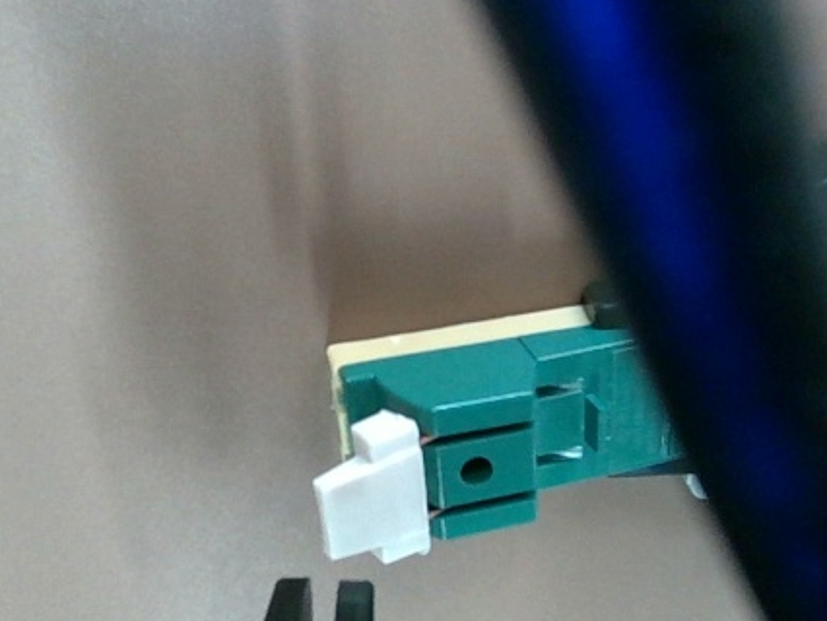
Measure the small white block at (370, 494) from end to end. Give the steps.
Physical size ≈ 3.4 cm
Edges: (362, 422), (377, 555)
Apparent size = √((377 − 362)² + (555 − 422)²) = 134 px
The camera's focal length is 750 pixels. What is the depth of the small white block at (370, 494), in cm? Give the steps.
Depth = focal length × physical size / apparent size = 750 × 3.4 / 134 = 19.0 cm
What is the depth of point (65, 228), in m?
0.197
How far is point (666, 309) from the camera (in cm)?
19.3
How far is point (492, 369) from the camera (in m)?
0.200
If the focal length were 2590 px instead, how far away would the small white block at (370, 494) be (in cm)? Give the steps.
Depth = focal length × physical size / apparent size = 2590 × 3.4 / 134 = 65.7 cm
